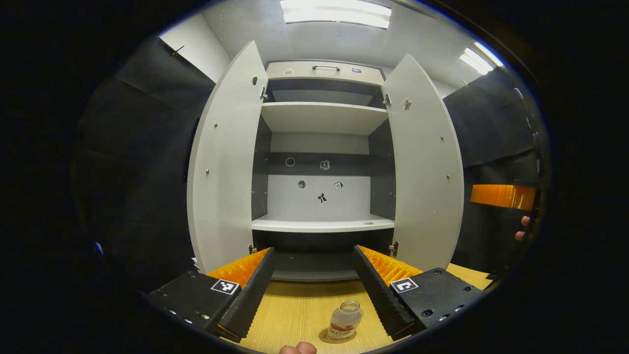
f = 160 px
### I'd like the distance from the camera to the spot at <323, 234>. Answer in a sentence.
That's 65.0 centimetres.

### Give me the range from the camera to the spot at <243, 157>. Tell me briefly.
Estimated at 34.9 centimetres.

### Is the spot at <346, 153> nearer the camera than the spot at <209, 116>, or is it the reverse? Tell me briefly.
Going with the spot at <209, 116>.

### For this image, determine the depth of the spot at <364, 187>. Tell me briefly.
Around 68.5 centimetres.

### Is the spot at <448, 168> more than 40 centimetres from where the picture was taken? True or false?
False.

### Estimate depth: the spot at <326, 217>. Tell me briefly.
67.1 centimetres from the camera.

### Measure how far the spot at <323, 234> and the spot at <243, 157> are from each other. Tell me briefly.
Just about 49.6 centimetres.

